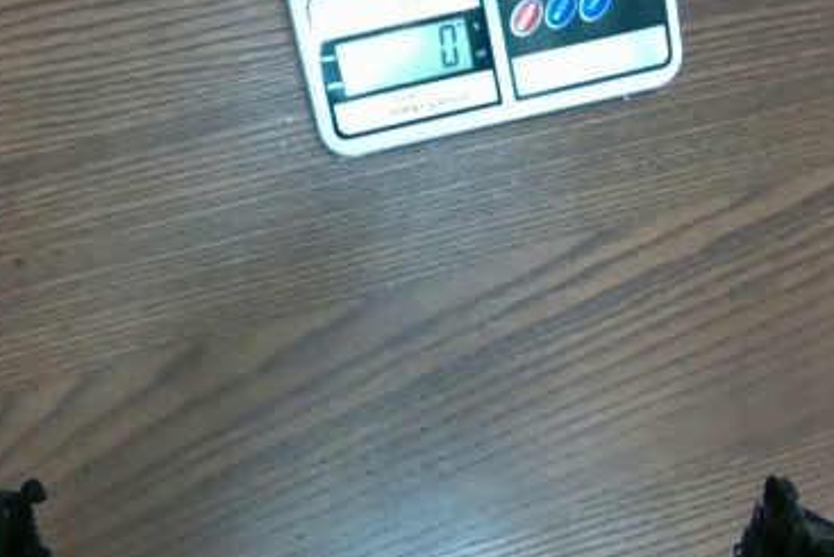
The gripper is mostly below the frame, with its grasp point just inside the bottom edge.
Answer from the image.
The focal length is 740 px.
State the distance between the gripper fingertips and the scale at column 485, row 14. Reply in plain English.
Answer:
The gap between the jaw tips and the scale at column 485, row 14 is about 24.0 cm.
